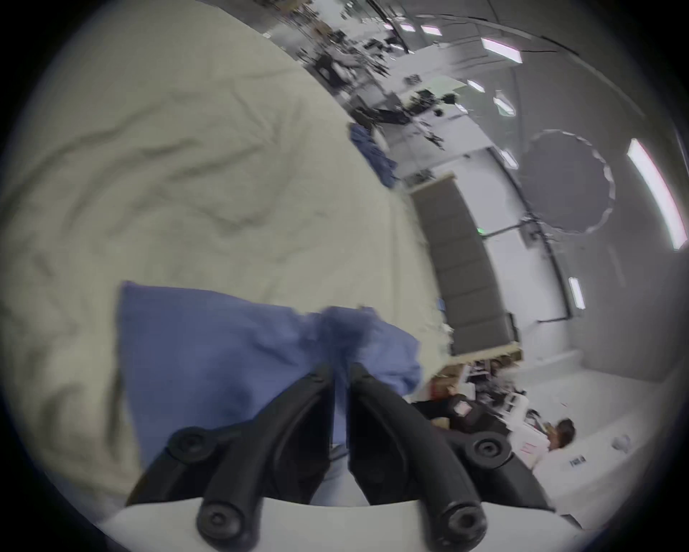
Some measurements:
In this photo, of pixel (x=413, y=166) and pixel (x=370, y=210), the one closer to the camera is pixel (x=370, y=210).
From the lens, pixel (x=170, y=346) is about 10.3 centimetres away.
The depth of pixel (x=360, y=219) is 44.5 centimetres.
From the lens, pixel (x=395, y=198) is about 87.7 centimetres away.
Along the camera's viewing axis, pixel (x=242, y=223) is 18.7 centimetres out.
